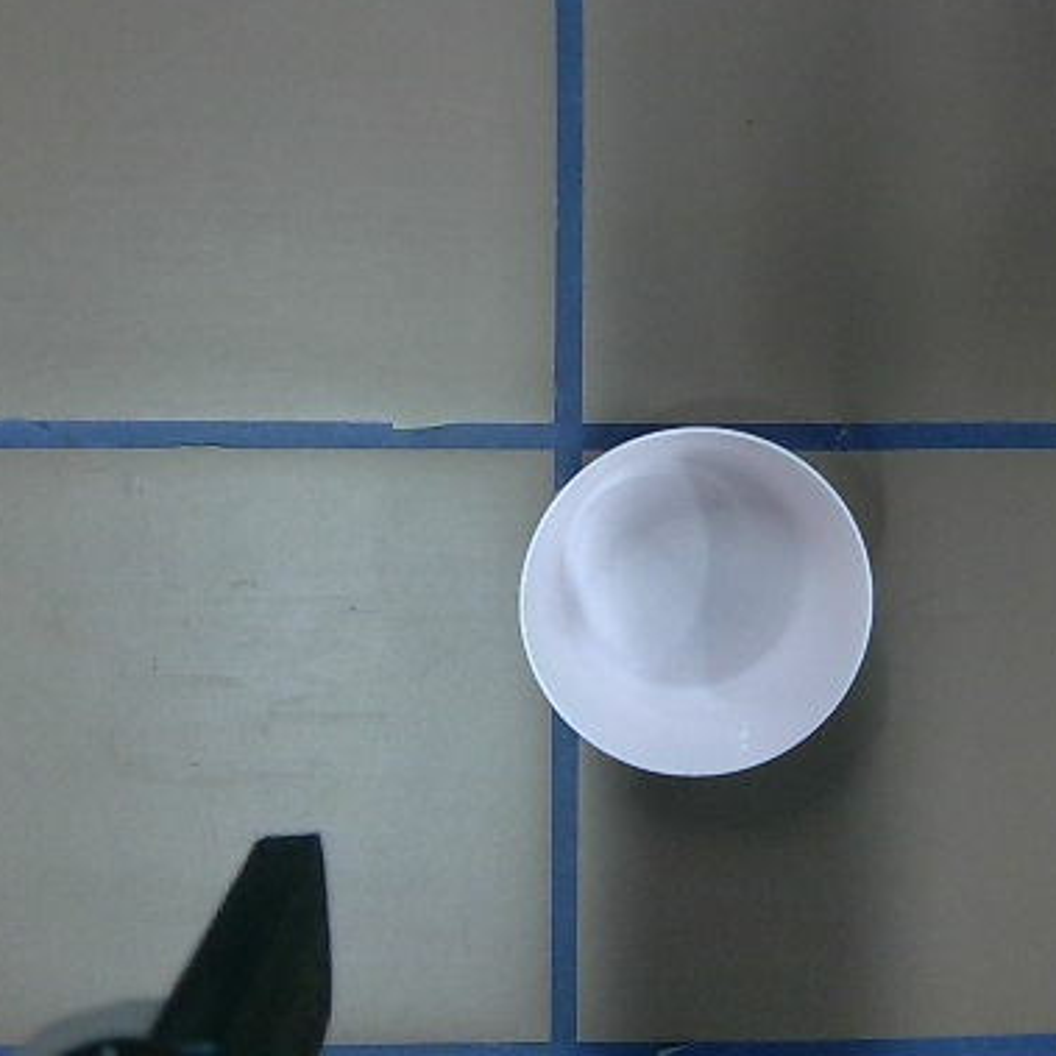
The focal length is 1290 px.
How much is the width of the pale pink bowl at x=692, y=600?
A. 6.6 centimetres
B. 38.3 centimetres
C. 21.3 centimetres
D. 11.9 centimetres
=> D
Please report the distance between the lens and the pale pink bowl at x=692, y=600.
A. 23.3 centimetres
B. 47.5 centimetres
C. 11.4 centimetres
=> B
